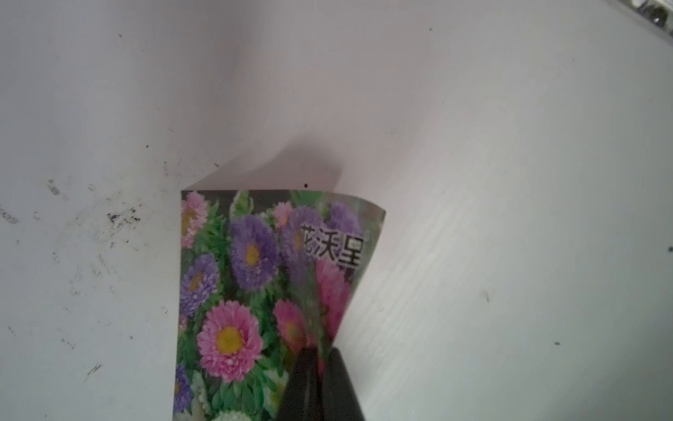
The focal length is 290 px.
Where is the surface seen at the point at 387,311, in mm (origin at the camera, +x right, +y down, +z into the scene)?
(24, 46, 147)

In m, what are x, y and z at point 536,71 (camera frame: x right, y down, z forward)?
(0.084, -0.056, 0.129)

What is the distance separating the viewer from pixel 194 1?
4.84 inches

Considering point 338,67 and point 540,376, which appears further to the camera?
point 540,376

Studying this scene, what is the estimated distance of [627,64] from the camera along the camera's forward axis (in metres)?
0.129

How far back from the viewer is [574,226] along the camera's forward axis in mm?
140

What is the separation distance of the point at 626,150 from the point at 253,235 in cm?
16.2

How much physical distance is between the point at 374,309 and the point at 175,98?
0.444ft

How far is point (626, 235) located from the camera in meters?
0.140

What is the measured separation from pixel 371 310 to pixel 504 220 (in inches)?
2.88

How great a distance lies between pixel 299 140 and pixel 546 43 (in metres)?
0.112

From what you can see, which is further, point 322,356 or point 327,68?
point 327,68

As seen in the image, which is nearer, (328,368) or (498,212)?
(328,368)

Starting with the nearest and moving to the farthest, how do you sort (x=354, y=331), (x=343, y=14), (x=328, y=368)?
(x=328, y=368) → (x=343, y=14) → (x=354, y=331)

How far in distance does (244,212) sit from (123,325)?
10.6cm

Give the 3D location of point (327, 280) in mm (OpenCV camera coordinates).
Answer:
(-3, 20, 91)

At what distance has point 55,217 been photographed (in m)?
0.140

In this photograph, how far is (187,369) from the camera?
112 mm

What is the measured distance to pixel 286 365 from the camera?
0.325ft

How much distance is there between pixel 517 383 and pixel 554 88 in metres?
0.130

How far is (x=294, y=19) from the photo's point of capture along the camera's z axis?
0.408 ft

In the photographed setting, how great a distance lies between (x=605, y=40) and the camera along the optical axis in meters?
0.127

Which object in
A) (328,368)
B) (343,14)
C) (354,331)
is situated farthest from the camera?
(354,331)
